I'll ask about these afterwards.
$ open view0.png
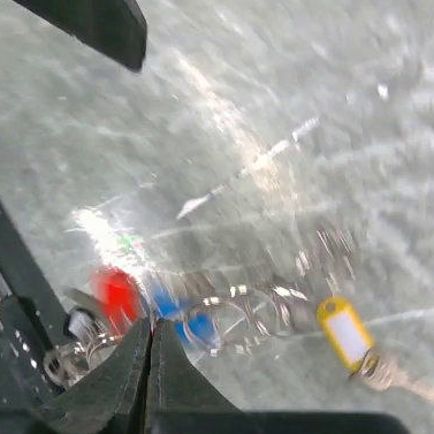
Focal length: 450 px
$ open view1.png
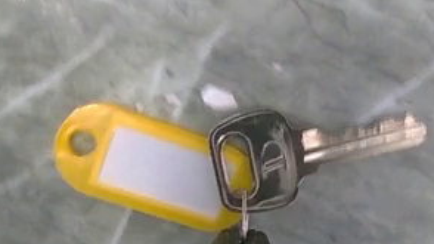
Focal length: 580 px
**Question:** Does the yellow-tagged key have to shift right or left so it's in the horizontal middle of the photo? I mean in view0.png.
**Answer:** Left

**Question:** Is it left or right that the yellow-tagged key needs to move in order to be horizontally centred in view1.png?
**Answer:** Right

